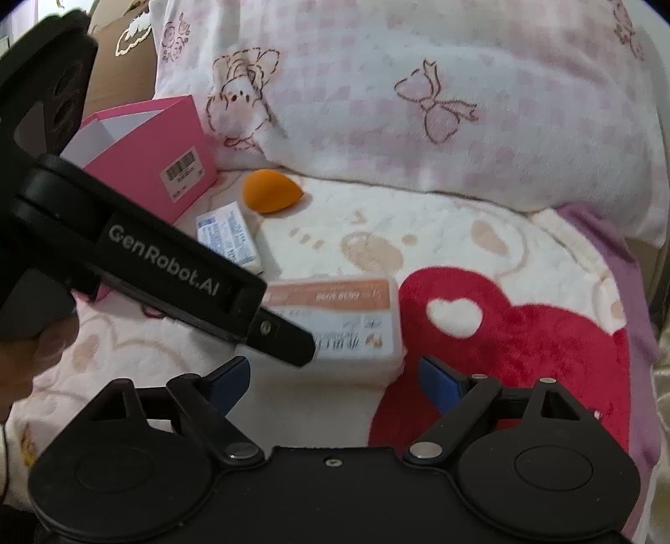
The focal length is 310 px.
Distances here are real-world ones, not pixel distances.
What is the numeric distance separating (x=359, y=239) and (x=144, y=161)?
0.206 meters

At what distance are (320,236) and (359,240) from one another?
0.031 metres

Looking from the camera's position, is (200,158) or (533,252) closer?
(533,252)

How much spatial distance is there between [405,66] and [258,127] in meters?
0.156

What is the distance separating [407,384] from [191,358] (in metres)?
0.136

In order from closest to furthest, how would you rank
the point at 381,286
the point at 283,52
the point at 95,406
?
the point at 95,406, the point at 381,286, the point at 283,52

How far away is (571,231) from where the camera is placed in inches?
8.10

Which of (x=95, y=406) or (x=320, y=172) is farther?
(x=320, y=172)

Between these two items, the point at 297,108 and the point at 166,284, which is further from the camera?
the point at 297,108

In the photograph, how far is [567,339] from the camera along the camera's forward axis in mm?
160

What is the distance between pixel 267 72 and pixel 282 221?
0.174 meters

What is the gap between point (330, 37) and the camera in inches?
9.12

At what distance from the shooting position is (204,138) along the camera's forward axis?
0.917 feet

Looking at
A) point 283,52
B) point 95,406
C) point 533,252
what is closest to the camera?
point 95,406

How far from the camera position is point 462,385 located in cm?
9.7

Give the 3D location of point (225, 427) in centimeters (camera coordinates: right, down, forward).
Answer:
(-2.5, 3.2, 6.5)

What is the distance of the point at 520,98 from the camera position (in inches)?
7.22

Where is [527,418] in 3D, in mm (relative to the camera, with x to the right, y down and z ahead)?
(47, 31, 61)

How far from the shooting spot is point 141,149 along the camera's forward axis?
0.218m

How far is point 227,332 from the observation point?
87mm

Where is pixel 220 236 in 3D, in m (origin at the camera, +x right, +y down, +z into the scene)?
(-0.088, -0.042, 0.232)

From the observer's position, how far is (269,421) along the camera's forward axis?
159 millimetres

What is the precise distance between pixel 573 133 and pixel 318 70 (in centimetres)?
23.8
